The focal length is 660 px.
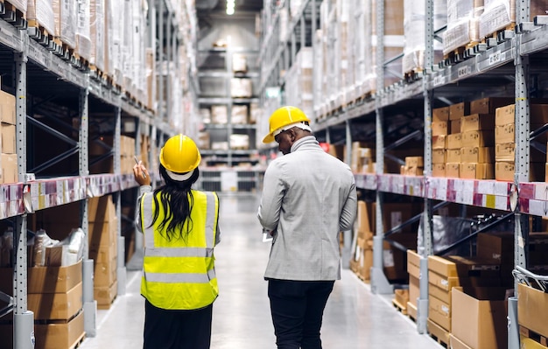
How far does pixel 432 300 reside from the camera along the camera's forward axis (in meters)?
5.30

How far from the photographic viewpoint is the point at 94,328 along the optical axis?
5.39 meters

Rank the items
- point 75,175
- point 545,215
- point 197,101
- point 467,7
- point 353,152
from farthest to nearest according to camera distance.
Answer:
1. point 197,101
2. point 353,152
3. point 75,175
4. point 467,7
5. point 545,215

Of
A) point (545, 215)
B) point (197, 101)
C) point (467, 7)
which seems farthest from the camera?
point (197, 101)

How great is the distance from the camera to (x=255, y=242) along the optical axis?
11844mm

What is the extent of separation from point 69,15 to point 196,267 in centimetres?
233

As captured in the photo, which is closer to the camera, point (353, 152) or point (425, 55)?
point (425, 55)

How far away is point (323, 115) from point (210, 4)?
17242 mm

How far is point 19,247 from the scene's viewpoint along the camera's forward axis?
357 centimetres

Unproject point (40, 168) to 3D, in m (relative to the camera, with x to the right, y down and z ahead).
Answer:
(-1.95, -0.05, 5.49)

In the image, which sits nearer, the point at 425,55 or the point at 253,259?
the point at 425,55

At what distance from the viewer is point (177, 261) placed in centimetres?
303

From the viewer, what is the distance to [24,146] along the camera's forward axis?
11.9 feet

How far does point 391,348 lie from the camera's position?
498 centimetres

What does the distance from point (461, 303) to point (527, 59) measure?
1.81 metres

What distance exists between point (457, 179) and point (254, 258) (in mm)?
5738

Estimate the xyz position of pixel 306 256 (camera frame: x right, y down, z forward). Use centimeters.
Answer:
(17, 42, 337)

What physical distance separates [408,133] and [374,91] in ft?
5.83

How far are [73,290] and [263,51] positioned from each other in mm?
19229

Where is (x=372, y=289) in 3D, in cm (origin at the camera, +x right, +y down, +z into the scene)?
(108, 126, 720)

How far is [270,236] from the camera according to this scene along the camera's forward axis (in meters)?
3.56

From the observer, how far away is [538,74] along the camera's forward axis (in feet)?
18.0

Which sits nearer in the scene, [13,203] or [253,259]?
[13,203]
